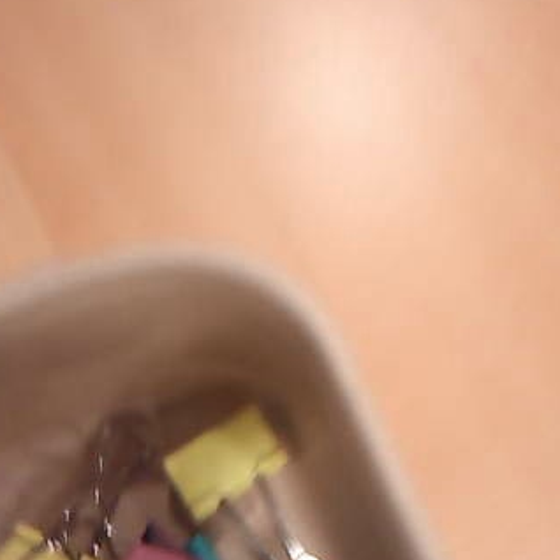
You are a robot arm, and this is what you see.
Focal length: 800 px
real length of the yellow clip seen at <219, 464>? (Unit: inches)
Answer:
Maybe 1.0 in.
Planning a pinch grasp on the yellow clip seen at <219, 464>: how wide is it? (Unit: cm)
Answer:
About 1.7 cm.
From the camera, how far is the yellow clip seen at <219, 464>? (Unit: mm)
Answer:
Around 189 mm.
